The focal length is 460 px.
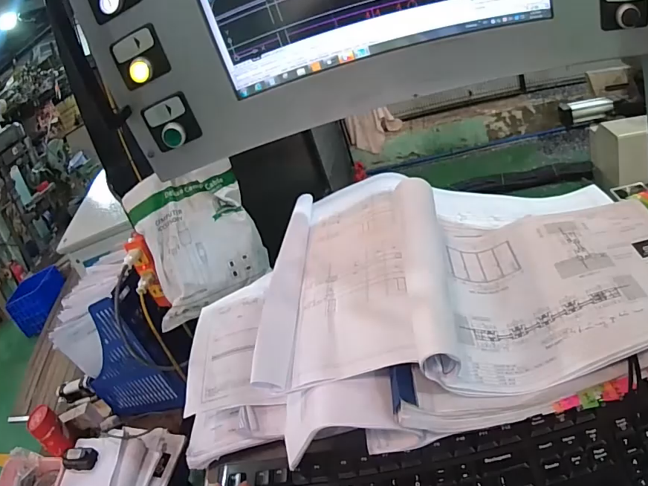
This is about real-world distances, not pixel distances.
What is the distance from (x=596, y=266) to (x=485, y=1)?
0.944ft

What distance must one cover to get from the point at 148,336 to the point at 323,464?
717mm

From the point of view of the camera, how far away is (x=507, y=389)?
1.030ft

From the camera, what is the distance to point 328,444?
0.39m

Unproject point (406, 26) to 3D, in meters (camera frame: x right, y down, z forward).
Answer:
(0.070, -0.216, 0.417)

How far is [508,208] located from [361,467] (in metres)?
0.38

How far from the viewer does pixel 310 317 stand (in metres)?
0.43

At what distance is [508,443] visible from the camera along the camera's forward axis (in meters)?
0.31

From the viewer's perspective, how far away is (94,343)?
0.97m

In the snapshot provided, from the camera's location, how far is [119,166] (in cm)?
82.8

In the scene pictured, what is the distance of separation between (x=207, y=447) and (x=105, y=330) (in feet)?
2.07

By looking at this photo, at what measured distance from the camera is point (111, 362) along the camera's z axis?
0.99m

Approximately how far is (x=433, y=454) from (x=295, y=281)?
22.6cm

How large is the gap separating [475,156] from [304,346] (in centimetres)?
367.2

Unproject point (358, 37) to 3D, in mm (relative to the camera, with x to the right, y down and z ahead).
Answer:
(24, -206, 431)

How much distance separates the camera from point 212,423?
46.5 cm

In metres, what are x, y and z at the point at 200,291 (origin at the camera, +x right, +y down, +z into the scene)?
(-0.210, 0.076, 0.747)

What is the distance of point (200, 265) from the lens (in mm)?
752
